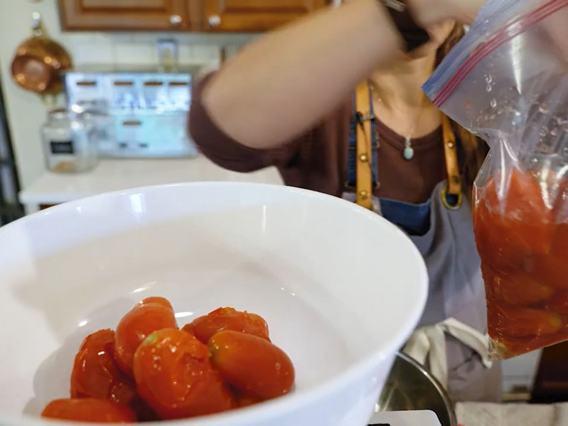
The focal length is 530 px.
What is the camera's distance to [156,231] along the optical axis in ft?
1.16

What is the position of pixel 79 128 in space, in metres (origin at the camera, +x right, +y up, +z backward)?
(-0.55, 0.23, -1.44)

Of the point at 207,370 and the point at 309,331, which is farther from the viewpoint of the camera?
the point at 309,331

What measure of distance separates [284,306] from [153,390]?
126 mm

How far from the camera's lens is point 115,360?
268 millimetres

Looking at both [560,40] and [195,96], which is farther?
[195,96]

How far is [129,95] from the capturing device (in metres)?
1.46

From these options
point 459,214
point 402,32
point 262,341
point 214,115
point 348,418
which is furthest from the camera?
point 459,214

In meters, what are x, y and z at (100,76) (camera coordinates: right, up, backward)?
(-0.51, 0.38, -1.46)

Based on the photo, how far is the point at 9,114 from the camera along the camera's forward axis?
181cm

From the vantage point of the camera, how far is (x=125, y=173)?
145cm

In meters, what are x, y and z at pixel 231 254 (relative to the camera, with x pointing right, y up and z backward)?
(-0.04, -0.03, -0.36)

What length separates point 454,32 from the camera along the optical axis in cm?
66

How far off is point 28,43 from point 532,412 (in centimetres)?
168

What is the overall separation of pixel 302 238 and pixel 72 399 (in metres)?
0.17

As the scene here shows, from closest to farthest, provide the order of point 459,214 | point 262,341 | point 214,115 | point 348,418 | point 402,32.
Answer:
point 348,418 → point 262,341 → point 402,32 → point 214,115 → point 459,214

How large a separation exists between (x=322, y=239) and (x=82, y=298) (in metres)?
0.16

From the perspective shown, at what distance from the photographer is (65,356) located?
1.03 feet

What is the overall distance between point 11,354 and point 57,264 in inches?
2.4

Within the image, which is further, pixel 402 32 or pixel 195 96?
pixel 195 96

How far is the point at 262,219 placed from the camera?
36 cm

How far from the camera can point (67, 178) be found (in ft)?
4.57

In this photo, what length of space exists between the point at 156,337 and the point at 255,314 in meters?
0.09
